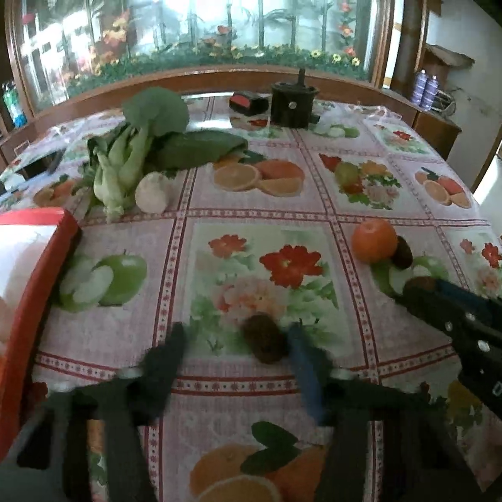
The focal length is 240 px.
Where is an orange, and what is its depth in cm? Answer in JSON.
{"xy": [373, 240], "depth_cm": 13.9}
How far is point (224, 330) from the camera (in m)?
0.13
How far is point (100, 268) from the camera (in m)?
0.15
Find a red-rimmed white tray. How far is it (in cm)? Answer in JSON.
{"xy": [57, 246], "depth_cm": 13.4}
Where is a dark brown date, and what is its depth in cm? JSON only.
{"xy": [264, 342], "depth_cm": 11.7}
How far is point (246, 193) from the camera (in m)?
0.20
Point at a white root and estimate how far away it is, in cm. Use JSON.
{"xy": [153, 190], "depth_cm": 16.5}
